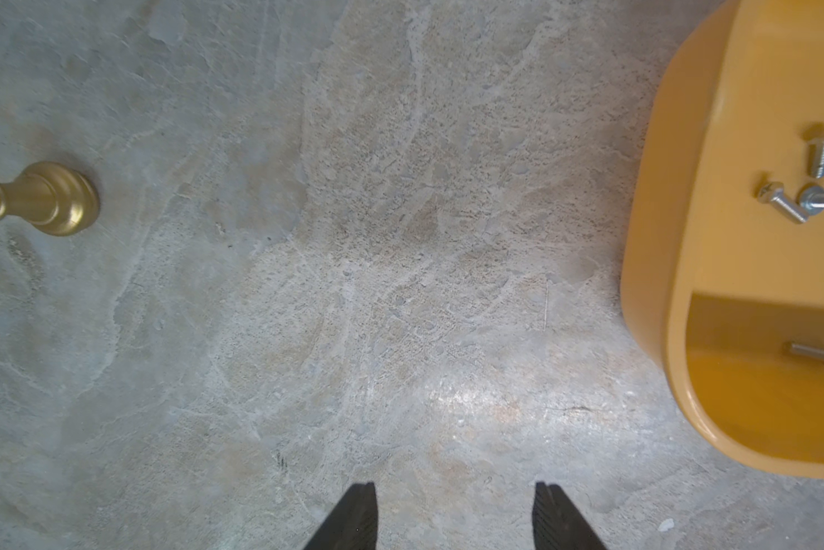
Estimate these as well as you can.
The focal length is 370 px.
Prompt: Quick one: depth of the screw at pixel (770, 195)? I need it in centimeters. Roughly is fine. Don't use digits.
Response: Sixteen centimetres.

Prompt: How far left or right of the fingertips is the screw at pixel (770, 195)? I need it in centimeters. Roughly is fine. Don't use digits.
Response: Thirteen centimetres to the right.

